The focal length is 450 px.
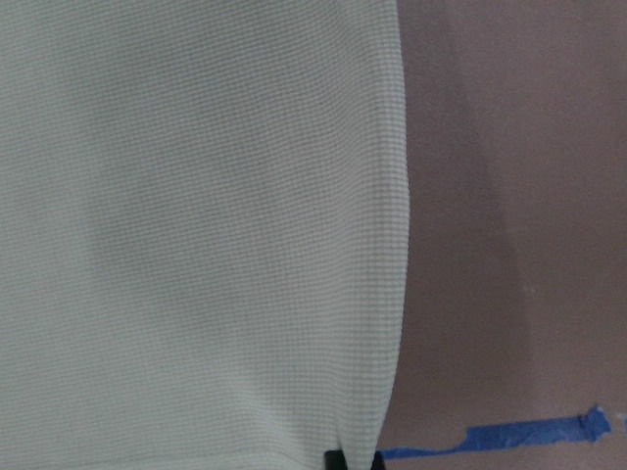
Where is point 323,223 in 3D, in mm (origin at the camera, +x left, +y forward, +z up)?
(-3, 172, 4)

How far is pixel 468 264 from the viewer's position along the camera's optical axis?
0.174 metres

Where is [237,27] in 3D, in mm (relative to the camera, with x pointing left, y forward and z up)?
(30, 177, 80)

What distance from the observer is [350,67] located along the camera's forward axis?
0.545 feet

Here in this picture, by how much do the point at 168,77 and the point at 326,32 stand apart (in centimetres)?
6.5

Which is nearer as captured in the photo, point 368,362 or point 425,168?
point 368,362

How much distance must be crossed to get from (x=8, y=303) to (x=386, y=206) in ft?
0.540

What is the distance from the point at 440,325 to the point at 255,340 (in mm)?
72

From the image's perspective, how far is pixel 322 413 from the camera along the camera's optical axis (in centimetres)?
16.5

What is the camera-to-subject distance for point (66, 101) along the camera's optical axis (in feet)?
0.611

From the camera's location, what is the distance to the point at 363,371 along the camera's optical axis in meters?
0.148

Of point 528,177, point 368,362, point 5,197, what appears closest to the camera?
point 368,362

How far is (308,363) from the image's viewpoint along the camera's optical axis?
6.73 inches

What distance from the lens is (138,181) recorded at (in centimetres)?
18.4

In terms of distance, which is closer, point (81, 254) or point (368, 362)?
point (368, 362)

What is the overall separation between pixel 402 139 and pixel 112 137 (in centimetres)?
11.7

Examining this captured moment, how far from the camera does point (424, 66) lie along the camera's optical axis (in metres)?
0.172

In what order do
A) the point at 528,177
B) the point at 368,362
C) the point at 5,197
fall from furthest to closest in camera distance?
the point at 5,197, the point at 528,177, the point at 368,362

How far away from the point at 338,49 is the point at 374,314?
0.098m

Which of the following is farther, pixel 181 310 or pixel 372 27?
pixel 181 310

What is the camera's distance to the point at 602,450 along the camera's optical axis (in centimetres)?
17.2

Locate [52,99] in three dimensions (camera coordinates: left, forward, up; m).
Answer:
(0.108, 0.187, 0.056)

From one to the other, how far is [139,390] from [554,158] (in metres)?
0.187
